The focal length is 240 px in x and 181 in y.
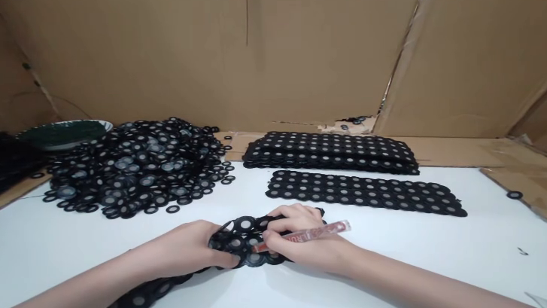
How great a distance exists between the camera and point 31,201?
37.3cm

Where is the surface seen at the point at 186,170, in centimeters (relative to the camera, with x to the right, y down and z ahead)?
(-15.0, 3.9, 41.5)

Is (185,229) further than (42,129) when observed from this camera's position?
No

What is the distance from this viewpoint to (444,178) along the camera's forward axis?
0.425 meters

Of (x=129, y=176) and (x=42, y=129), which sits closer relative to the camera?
(x=129, y=176)

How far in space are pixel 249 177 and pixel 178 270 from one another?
0.253 meters

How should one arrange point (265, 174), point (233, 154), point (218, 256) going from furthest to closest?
point (233, 154) → point (265, 174) → point (218, 256)

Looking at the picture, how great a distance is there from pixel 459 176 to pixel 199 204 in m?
0.472

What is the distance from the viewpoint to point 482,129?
0.583m

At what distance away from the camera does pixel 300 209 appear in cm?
28.5

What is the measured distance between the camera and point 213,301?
8.38 inches

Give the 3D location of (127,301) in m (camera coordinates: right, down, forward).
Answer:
(-0.136, 0.181, 0.205)

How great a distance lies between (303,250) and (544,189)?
0.469 metres

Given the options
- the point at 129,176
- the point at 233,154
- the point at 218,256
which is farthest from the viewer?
the point at 233,154

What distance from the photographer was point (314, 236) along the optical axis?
0.220 metres

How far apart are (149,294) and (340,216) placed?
10.01 inches

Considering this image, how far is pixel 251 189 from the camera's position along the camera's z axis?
0.400 m

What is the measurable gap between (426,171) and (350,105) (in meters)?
0.341

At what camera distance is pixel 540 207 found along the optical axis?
1.121ft

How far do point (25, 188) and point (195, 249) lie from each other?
391mm

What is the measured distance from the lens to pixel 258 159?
1.525 ft

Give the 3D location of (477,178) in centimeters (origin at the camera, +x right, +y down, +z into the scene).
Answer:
(37.9, 6.0, 42.5)
